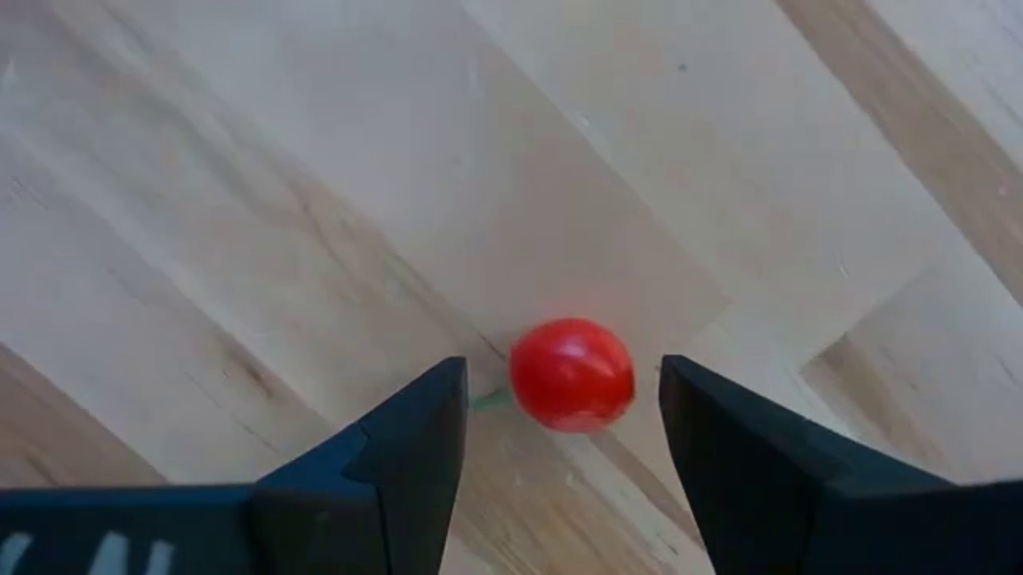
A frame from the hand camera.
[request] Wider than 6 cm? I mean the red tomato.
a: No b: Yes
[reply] a
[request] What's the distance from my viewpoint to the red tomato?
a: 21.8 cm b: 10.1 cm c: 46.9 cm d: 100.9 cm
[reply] b
